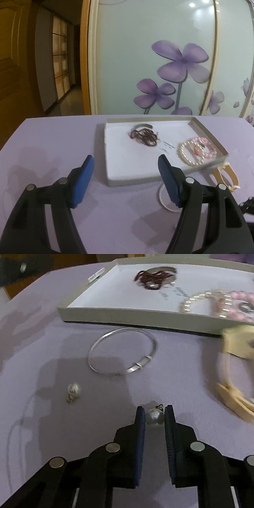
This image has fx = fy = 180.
the cream watch strap @ 251,374 z distance from camera (centimetres) = 13.6
the pearl earring @ 154,417 z distance from camera (centimetres) = 12.2
the spot at pixel 185,401 z distance from camera (centimetres) = 14.0
the spot at pixel 48,438 z distance from camera (centimetres) = 14.9
the spot at pixel 134,474 z distance from camera (centimetres) = 6.6
the spot at pixel 138,459 z distance from camera (centimetres) = 7.5
the spot at pixel 221,344 camera depth (centimetres) = 16.5
dist the pearl earring @ 154,417 to the cream watch strap @ 251,374 (centimetres) = 9.6
